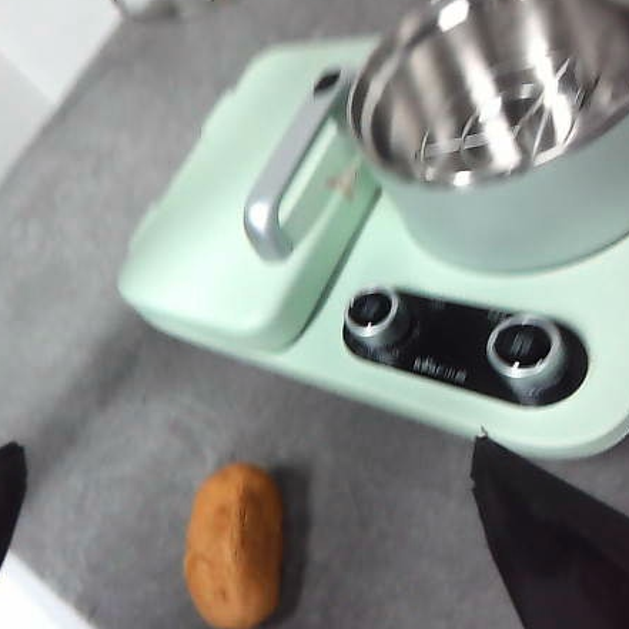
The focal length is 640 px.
**Question:** the 3d offset from hand to the potato in hand frame
1. 1.0 cm left, 19.2 cm down, 17.8 cm forward
2. 1.0 cm left, 19.2 cm up, 17.8 cm forward
**Answer:** 1.

